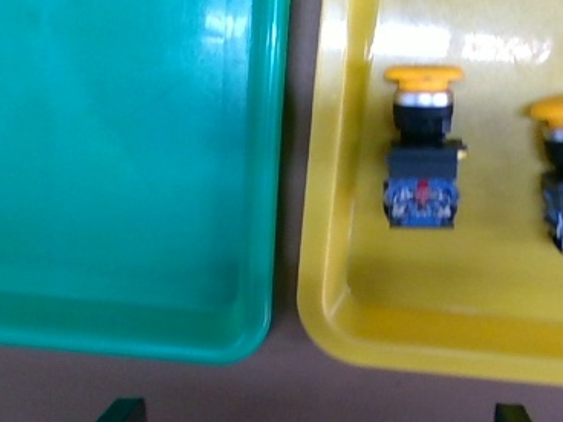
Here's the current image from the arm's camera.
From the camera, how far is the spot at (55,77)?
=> roughly 32.4 cm
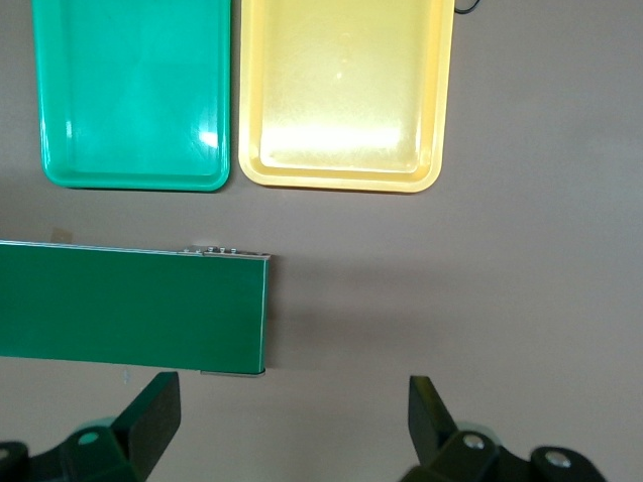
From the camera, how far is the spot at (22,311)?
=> roughly 49.7 cm
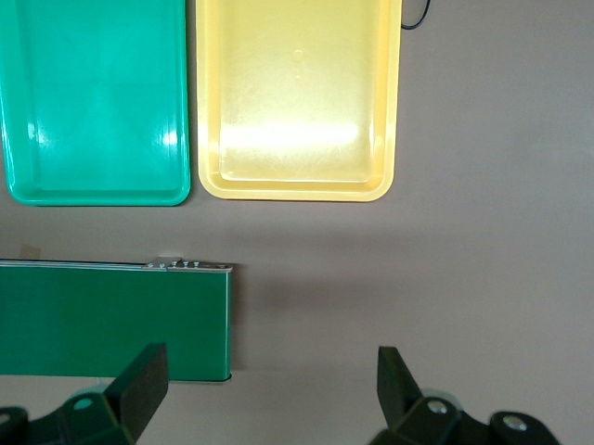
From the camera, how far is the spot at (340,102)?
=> roughly 49.8 cm
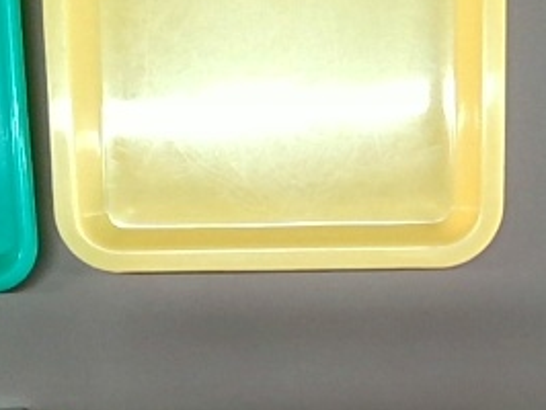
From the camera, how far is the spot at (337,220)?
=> roughly 49.5 cm
